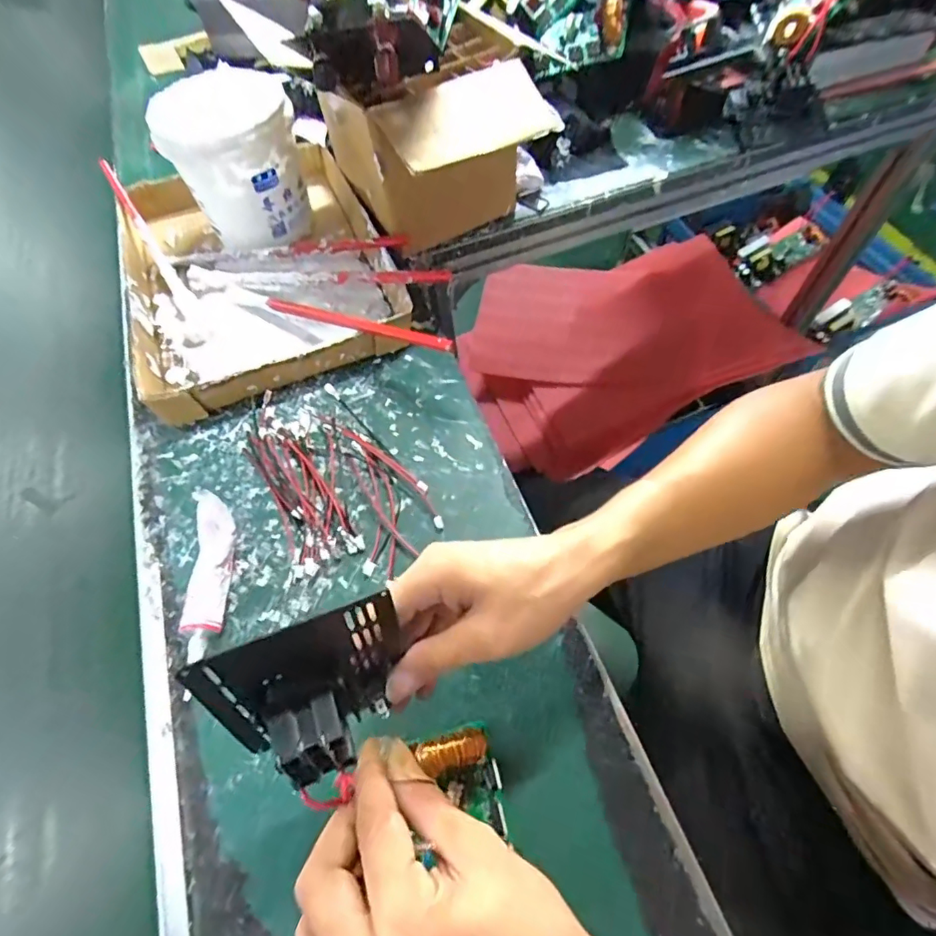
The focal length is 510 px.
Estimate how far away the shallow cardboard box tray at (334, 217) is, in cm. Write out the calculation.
Edges: (134, 388), (408, 292)
Actual size ≈ 28.7 cm
Size in the image = √((408 - 134)² + (388 - 292)²) = 290 px
Depth = focal length × actual size / size in the image = 510 × 28.7 / 290 = 50.5 cm
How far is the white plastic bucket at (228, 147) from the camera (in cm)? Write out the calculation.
Edges: (201, 73), (275, 247)
Actual size ≈ 19.1 cm
Size in the image = √((275 - 201)² + (247 - 73)²) = 189 px
Depth = focal length × actual size / size in the image = 510 × 19.1 / 189 = 51.5 cm
